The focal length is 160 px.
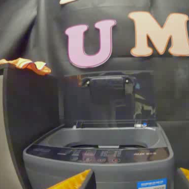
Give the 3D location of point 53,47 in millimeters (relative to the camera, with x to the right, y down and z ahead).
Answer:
(-263, -322, 958)

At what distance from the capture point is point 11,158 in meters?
0.358

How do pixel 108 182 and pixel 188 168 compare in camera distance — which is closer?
pixel 108 182

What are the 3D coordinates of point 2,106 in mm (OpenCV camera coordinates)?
(-237, 29, 369)

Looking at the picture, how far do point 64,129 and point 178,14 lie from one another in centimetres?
84.5

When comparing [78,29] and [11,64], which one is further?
[78,29]

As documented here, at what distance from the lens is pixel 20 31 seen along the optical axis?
0.899 meters

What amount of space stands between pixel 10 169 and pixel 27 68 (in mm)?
327

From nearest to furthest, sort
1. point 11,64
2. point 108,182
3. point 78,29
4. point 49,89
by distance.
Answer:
point 108,182
point 11,64
point 49,89
point 78,29

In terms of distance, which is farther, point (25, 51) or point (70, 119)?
point (25, 51)

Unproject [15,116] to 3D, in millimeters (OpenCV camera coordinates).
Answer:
(-215, 61, 401)

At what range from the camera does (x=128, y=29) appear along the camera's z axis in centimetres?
78.5

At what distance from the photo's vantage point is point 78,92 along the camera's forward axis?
2.060 feet

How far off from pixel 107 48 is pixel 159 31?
0.925 feet

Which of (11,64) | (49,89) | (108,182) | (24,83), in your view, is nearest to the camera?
(108,182)

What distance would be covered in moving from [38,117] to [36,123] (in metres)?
0.026

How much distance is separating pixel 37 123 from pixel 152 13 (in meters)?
0.813

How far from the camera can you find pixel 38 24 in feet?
3.206

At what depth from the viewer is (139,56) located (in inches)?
30.15

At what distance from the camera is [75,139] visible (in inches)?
22.16

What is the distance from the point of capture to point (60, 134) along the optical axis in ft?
1.818

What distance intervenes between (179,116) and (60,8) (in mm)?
1049

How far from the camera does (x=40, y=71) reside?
509 millimetres
